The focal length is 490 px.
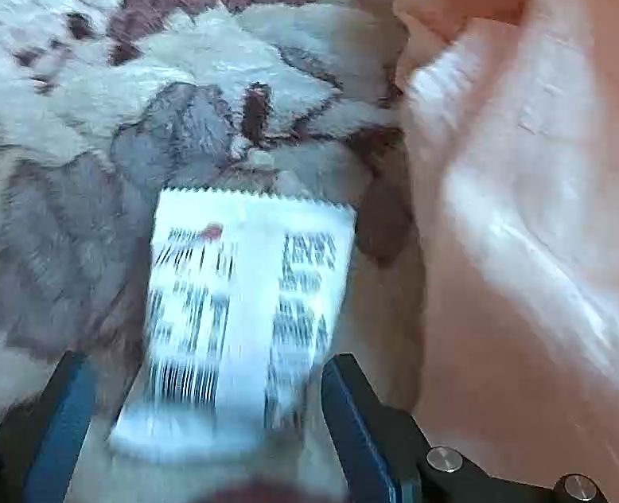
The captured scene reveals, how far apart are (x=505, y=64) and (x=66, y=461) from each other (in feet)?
0.489

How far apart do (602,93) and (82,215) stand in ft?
0.574

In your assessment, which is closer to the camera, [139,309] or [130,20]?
[139,309]

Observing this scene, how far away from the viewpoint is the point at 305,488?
0.133 metres

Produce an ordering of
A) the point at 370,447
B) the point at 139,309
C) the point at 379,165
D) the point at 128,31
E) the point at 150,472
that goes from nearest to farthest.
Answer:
the point at 370,447
the point at 150,472
the point at 139,309
the point at 379,165
the point at 128,31

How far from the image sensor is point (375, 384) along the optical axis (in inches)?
5.72

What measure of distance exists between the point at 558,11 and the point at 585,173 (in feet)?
0.157

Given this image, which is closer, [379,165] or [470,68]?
[470,68]

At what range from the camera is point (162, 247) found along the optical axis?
0.136 metres

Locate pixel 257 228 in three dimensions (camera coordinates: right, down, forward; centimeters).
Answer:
(-1.5, -0.7, 13.7)

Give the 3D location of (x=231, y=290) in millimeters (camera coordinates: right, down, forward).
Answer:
(-21, 11, 130)

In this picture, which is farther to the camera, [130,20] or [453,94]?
[130,20]

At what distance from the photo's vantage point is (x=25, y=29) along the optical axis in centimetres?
22.4

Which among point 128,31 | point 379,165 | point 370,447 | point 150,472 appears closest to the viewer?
point 370,447

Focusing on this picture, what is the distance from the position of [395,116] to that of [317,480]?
12.9 centimetres

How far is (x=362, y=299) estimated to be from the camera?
15.5 centimetres

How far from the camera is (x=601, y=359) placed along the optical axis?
80 millimetres

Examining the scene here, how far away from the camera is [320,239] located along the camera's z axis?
0.136 metres

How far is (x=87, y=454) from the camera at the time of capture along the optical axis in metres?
0.130

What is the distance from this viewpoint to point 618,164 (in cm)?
11.1

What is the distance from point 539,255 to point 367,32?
148 millimetres

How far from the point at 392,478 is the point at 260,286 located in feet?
0.222

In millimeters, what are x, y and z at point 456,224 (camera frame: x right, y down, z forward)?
(38, -7, 121)
